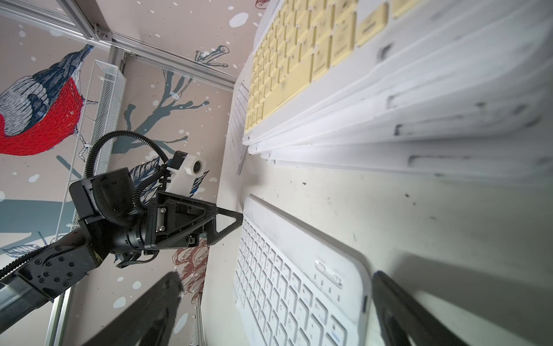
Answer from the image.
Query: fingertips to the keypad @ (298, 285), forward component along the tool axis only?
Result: That'd be 44 millimeters.
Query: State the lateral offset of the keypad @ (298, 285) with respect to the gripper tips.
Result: Something like 19 millimeters to the right.
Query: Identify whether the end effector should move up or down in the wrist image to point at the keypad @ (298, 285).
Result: Direction: down.
